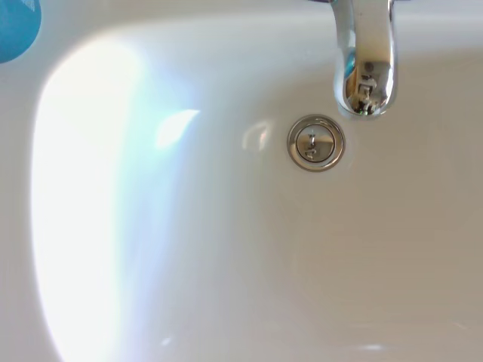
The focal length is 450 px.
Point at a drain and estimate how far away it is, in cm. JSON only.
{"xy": [315, 142], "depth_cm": 42.3}
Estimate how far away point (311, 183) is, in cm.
42.2
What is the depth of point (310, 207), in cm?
42.1
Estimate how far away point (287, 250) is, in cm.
41.8
